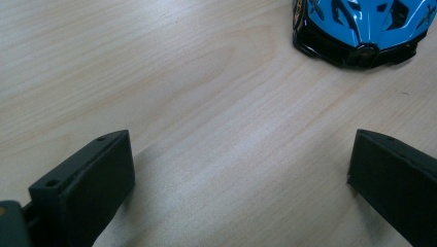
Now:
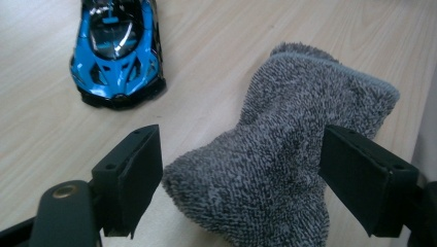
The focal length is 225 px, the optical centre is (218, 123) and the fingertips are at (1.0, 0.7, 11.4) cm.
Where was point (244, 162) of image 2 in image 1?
out of view
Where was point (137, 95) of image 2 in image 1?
[386, 54]
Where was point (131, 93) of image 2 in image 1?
[385, 48]
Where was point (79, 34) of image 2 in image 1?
out of view
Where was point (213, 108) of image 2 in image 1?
out of view
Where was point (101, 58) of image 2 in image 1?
out of view
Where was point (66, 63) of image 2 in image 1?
out of view
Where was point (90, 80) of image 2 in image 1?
[329, 15]
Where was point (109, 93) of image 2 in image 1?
[353, 39]
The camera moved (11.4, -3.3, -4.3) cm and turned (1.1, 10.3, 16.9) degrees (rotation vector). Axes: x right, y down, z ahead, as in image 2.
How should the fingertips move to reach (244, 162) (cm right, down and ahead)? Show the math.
Same point in image 1: out of view, so can't triangulate
Depth by eye ≈ 9.6 cm
Right of the camera = (x - centre x) × depth / focal length = (244 - 218) × 9.6 / 225 = 1.1 cm
Down from the camera = (y - centre y) × depth / focal length = (162 - 123) × 9.6 / 225 = 1.7 cm
Offset = (right, down, depth) - fingertips = (1.1, 1.7, 9.6) - (1.0, 0.7, 11.4) = (0.1, 1.0, -1.8) cm
Would the fingertips close on that exact spot? yes
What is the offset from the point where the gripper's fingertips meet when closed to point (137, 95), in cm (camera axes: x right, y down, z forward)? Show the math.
Same point in image 1: (386, 54)
Lens distortion: small
Corrected for the turn = (386, 54) rotated by (-1.1, -10.3, -16.9) degrees = (307, 30)
Shift in x = 307 - 137 = 170 px
Pixels from centre = 307 - 218 = 89 px
Depth = (focal length × move right - pixels from centre × move ahead) / shift = (225 × 11.4 - 89 × (-4.3)) / 170 = (2565 - (-382.7)) / 170 = 2947.7 / 170 = 17.3 cm
Right of the camera = (x - centre x) × depth / focal length = (137 - 218) × 17.3 / 225 = -6.2 cm
Down from the camera = (y - centre y) × depth / focal length = (95 - 123) × 17.3 / 225 = -2.2 cm
Offset = (right, down, depth) - fingertips = (-6.2, -2.2, 17.3) - (1.0, 0.7, 11.4) = (-7.2, -2.9, 5.9) cm
Would the fingertips close on that exact spot? no
